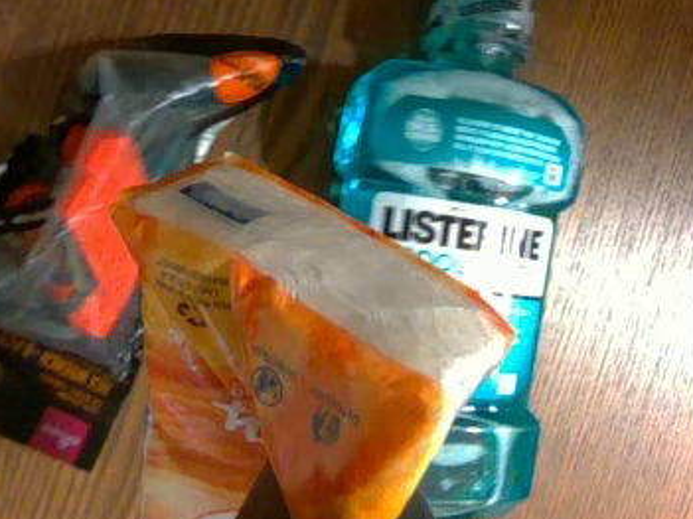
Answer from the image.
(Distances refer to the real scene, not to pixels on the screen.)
distance pixel 281,425 to pixel 567,176: 15.2 cm
nearest pick (pixel 563,125, pixel 103,133): pixel 103,133
distance to pixel 656,470 minus distance to pixel 281,425: 17.9 cm
camera depth of pixel 127,425: 20.5 cm
pixel 459,352 vs pixel 567,176 nearer camera: pixel 459,352
